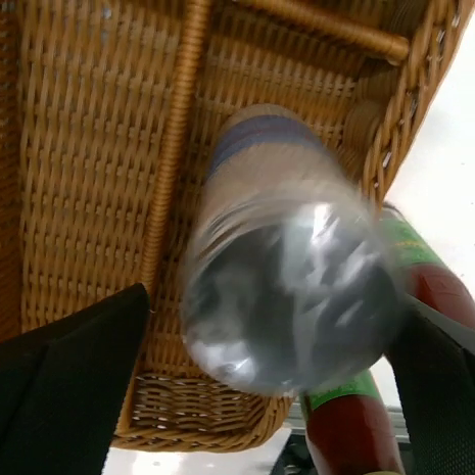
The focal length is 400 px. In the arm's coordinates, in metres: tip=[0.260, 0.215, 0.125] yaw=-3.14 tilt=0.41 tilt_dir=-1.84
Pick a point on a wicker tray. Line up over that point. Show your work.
Wicker tray: pixel (93, 104)
Going straight down, the gripper lands at: (264, 295)
Offset right in the image ≈ -0.081 m
Offset up in the image ≈ 0.054 m
Image right, in the arm's axes = (cos(yaw), sin(yaw)) = (cos(-3.14), sin(-3.14)) = (-1.000, -0.002)
Image up, in the arm's axes = (-sin(yaw), cos(yaw)) = (0.002, -1.000)
Move = offset right × image right + offset up × image up = -0.081 × (-1.000, -0.002) + 0.054 × (0.002, -1.000) = (0.081, -0.054) m
Target = tip + move = (0.260, 0.215) + (0.081, -0.054) = (0.341, 0.161) m
Distance to move = √(0.081² + (-0.054)²) = 0.097 m
Lined up to begin with (within 0.02 m)? 0.097 ≥ 0.02, so no
